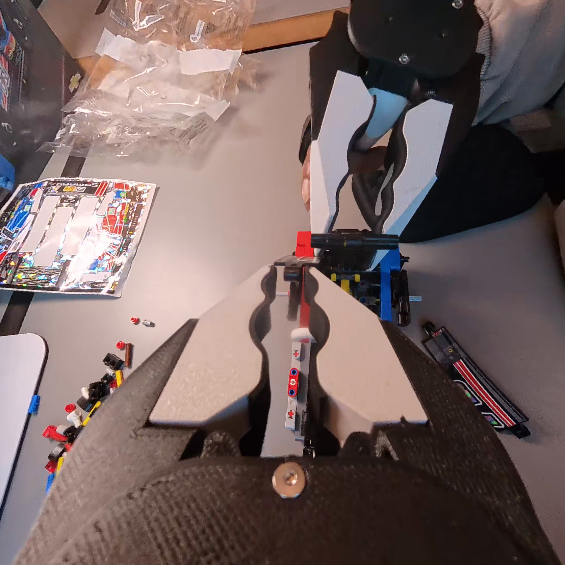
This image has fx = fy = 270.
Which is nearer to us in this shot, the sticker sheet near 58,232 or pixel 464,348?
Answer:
pixel 464,348
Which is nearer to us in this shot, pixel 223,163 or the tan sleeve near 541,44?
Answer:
the tan sleeve near 541,44
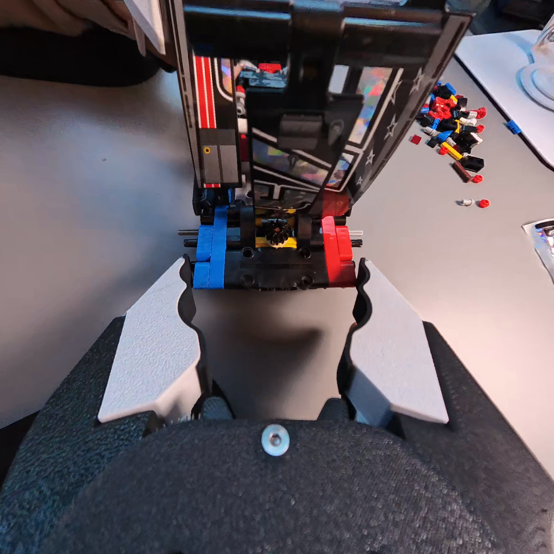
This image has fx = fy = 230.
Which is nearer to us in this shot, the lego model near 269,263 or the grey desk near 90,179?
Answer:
the lego model
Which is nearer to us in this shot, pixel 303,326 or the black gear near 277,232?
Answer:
the black gear near 277,232
